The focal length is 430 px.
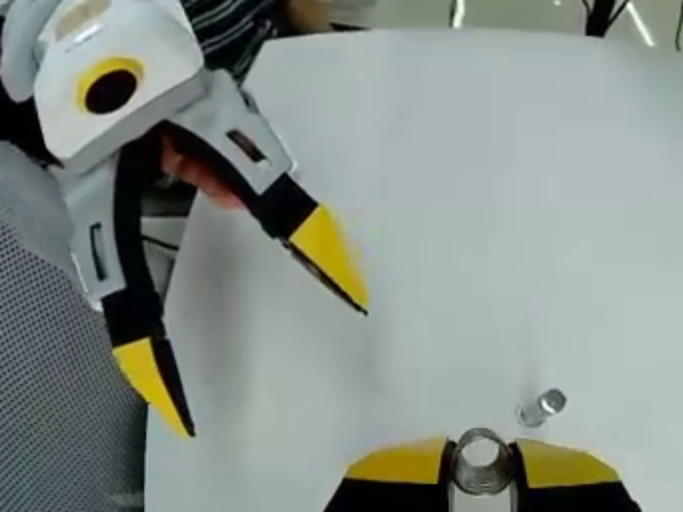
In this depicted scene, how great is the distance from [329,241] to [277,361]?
0.368 feet

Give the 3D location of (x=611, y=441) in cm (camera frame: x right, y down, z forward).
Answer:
(15.1, 11.0, 19.3)

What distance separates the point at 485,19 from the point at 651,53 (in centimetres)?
145.1

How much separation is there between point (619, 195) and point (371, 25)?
1.690m

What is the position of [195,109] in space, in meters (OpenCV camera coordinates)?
(-0.071, -0.066, 0.181)

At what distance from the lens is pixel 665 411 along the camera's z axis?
192 millimetres

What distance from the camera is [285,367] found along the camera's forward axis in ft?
0.852

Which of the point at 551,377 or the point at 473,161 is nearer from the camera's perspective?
the point at 551,377

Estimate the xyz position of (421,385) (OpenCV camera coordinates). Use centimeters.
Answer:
(4.5, 7.5, 23.7)

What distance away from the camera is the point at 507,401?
8.70 inches

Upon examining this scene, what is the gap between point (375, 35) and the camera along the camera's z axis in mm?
424

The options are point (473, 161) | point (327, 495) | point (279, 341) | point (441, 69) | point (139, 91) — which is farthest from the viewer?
point (441, 69)

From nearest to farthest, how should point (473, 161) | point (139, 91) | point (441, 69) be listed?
1. point (139, 91)
2. point (473, 161)
3. point (441, 69)

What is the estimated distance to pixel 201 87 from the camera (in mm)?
172

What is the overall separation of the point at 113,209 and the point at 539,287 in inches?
9.89

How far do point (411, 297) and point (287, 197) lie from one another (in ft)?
0.388

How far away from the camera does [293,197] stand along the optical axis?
18.6cm

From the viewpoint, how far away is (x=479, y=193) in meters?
0.299

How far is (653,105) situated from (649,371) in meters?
0.271

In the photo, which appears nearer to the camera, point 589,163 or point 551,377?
point 551,377

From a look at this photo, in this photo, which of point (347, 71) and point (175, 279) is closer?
point (175, 279)

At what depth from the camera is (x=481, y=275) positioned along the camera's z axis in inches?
10.45

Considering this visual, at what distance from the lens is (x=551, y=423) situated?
208mm
